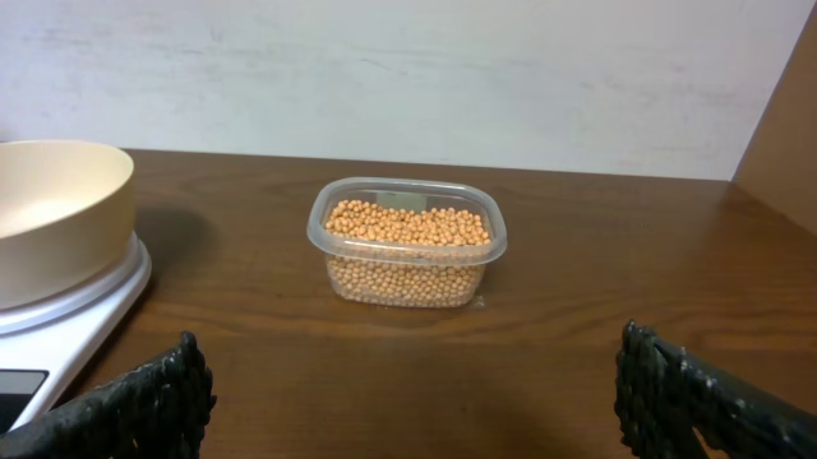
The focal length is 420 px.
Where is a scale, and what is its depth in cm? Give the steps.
Location: (55, 329)
Endpoints: (28, 303), (93, 353)
Size in pixels = √((93 − 28)² + (353 − 303)²) = 82 px
True size ≈ 5.1 cm
Depth = focal length × true size / size in pixels = 420 × 5.1 / 82 = 26.1 cm
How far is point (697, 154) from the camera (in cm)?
62.7
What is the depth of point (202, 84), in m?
0.545
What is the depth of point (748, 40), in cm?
54.8
